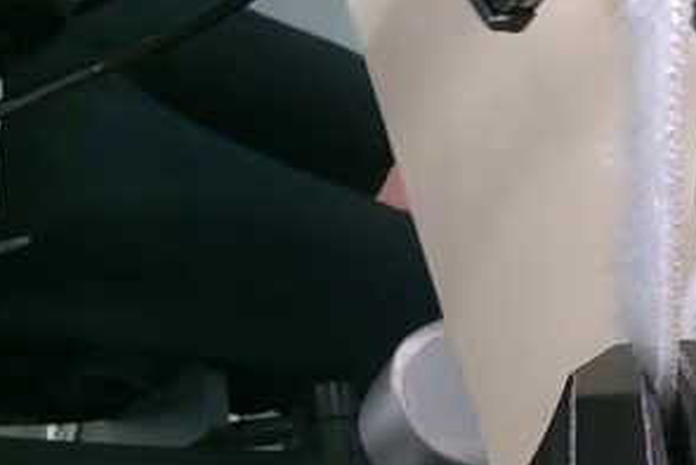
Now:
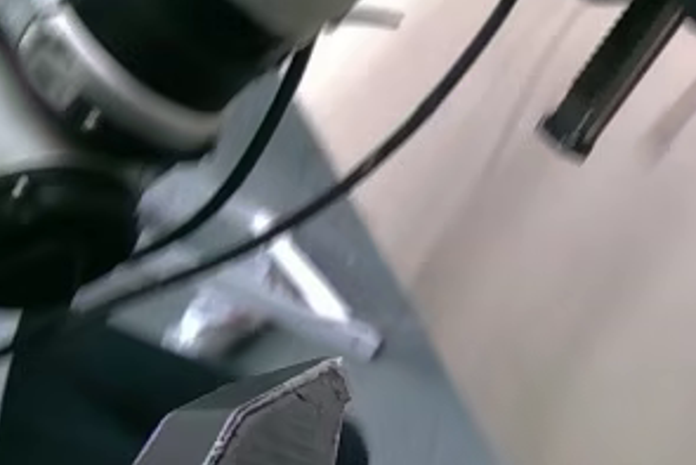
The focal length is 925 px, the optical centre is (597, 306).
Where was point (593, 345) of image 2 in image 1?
[521, 225]
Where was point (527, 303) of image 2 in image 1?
[468, 148]
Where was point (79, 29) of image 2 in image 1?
out of view
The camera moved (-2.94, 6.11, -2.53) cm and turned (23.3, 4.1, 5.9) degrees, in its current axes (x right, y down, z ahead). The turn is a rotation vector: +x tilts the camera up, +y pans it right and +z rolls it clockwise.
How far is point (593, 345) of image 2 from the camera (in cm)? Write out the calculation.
Same point in image 1: (521, 225)
Lens distortion: small
With the camera's turn undone = (521, 225) rotated by (-23.3, -4.1, -5.9) degrees = (459, 625)
Shift in y = 625 − 345 = 280 px
Pixels from centre = 625 − 306 = 319 px
Depth = (focal length × move down − pixels from centre × move ahead) ÷ shift = (925 × 6.11 − 319 × (-2.53)) ÷ 280 = (5651.75 − (-807.07)) ÷ 280 = 6458.82 ÷ 280 = 23.1 cm
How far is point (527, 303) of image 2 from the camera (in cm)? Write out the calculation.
Same point in image 1: (468, 148)
Lens distortion: small
With the camera's turn undone = (468, 148) rotated by (-23.3, -4.1, -5.9) degrees = (400, 548)
Shift in y = 548 − 303 = 245 px
Pixels from centre = 548 − 306 = 242 px
Depth = (focal length × move down − pixels from centre × move ahead) ÷ shift = (925 × 6.11 − 242 × (-2.53)) ÷ 245 = (5651.75 − (-612.26)) ÷ 245 = 6264.01 ÷ 245 = 25.6 cm
